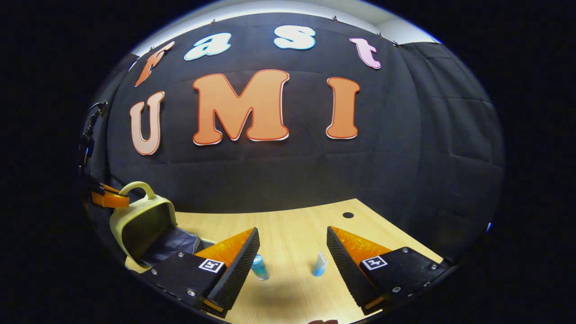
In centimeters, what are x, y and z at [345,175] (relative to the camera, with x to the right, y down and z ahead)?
(27.2, 5.2, 65.4)

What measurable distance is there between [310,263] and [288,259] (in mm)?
71

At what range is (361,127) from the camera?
575mm

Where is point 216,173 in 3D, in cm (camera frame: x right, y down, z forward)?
(-29.2, 3.6, 53.6)

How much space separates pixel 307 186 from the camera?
63.8 cm

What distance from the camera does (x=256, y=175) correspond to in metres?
0.573

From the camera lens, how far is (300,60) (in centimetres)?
42.4

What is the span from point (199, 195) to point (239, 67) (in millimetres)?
625

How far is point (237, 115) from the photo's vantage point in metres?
0.463

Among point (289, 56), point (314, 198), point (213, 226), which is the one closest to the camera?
point (289, 56)

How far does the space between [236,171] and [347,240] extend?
1.690ft

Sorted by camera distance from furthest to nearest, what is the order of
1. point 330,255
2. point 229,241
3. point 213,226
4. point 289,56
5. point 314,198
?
point 314,198 → point 213,226 → point 289,56 → point 330,255 → point 229,241

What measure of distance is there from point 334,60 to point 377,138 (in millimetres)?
466

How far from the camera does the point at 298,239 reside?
47.3cm

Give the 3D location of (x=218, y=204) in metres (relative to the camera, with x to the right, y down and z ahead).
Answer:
(-0.324, 0.200, 0.597)

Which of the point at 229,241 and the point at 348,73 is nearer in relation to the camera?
the point at 229,241

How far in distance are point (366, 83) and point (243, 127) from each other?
60.4 cm

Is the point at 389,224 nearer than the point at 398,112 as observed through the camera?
Yes

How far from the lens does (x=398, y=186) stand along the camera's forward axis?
64.7 cm

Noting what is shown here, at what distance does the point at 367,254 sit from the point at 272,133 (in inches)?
19.64

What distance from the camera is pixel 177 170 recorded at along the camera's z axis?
19.23 inches

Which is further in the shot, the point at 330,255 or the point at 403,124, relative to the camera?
the point at 403,124

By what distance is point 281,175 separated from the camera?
0.593 meters
